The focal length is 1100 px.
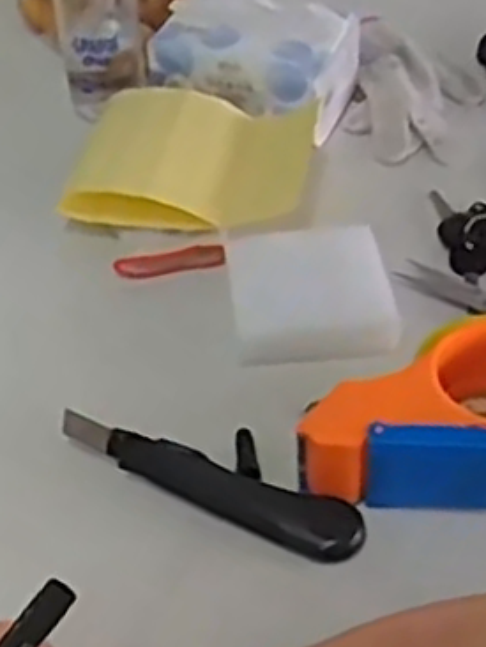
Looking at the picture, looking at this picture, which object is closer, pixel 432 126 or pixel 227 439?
pixel 227 439

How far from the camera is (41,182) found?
0.842m

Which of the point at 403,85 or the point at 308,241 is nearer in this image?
the point at 308,241

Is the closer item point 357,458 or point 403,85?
point 357,458

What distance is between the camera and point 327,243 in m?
0.731

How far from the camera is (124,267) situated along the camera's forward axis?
2.451 ft

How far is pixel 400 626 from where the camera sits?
1.599 ft

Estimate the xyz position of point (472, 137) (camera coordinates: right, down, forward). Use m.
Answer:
(0.174, -0.140, 0.858)

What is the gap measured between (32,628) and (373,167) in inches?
19.45

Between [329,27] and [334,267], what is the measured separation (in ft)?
0.675

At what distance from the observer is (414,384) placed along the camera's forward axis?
0.591 metres

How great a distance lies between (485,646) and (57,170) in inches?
20.16

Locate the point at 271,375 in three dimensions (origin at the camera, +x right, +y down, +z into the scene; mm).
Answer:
(17, 32, 673)

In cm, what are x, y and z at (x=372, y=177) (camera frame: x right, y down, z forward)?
(9.4, -10.4, 81.7)

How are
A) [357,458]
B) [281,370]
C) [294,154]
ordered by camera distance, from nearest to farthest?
[357,458] < [281,370] < [294,154]

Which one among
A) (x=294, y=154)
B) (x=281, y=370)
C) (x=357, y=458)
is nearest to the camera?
(x=357, y=458)

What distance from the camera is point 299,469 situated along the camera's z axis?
60.7 cm

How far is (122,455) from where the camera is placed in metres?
0.628

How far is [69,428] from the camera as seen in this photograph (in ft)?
2.109

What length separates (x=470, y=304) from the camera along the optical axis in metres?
0.722

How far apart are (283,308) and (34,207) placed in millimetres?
236

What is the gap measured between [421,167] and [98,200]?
0.795 ft

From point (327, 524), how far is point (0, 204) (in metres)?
0.388
